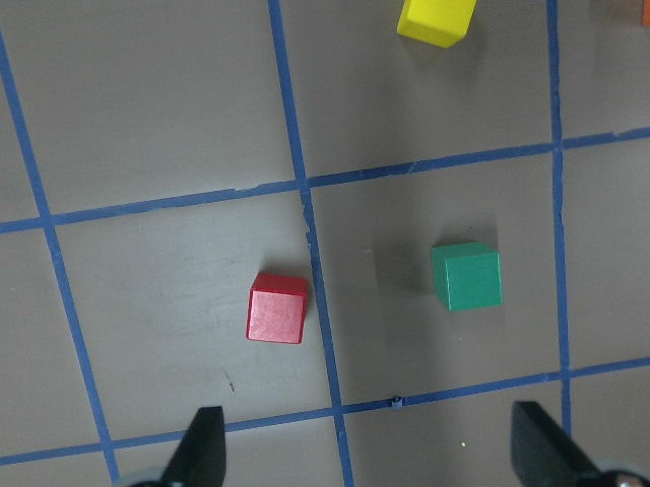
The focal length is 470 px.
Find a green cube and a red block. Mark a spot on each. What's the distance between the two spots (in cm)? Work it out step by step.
Green cube: at (465, 268), depth ≈ 41.0 cm
Red block: at (278, 296), depth ≈ 40.9 cm
Gap in the image plane ≈ 16.4 cm
Depth gap = 41.0 - 40.9 = 0.1 cm
Straight-line distance = √(gap in the image plane² + depth gap²) = √(16.4² + 0.1²) = 16.4 cm
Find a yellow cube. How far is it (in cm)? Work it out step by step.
Location: (439, 22)
Edges: (398, 23), (468, 23)
Span in pixels = 468 - 398 = 70 px
True span ≈ 5.7 cm
Depth = focal length × true span / span in pixels = 470 × 5.7 / 70 = 38.3 cm
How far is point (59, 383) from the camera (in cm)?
46.8
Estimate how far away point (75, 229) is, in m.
0.44
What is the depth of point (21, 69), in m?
0.41
